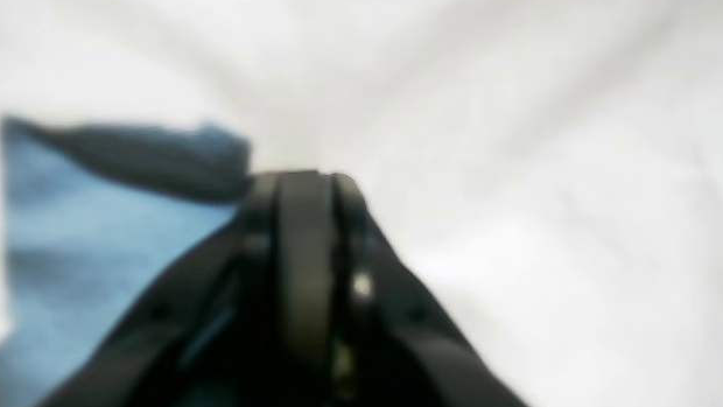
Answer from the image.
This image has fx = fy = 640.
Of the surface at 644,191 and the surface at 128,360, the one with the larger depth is the surface at 644,191.
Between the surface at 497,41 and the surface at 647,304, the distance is 0.06m.
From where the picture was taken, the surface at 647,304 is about 0.13m away.
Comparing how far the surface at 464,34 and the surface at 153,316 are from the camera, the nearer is the surface at 153,316.
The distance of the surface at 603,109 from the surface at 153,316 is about 0.11m.
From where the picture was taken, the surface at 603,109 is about 0.14m away.
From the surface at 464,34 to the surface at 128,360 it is 0.10m.
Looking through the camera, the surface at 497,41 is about 0.14m away.
